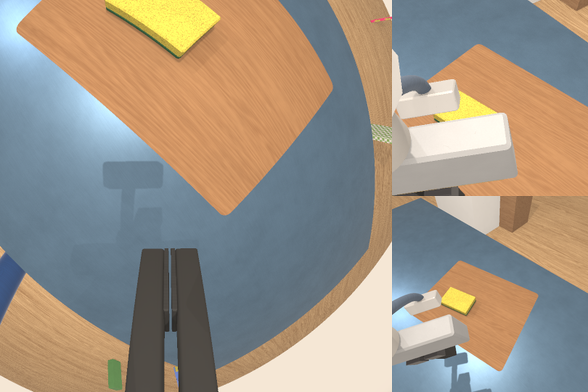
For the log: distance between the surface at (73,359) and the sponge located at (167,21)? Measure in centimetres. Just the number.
258.7
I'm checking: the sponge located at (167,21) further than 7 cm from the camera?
yep
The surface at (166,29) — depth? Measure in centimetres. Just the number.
15.6
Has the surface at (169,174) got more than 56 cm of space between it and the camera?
nope
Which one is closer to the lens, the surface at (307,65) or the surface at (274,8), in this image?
surface at (274,8)
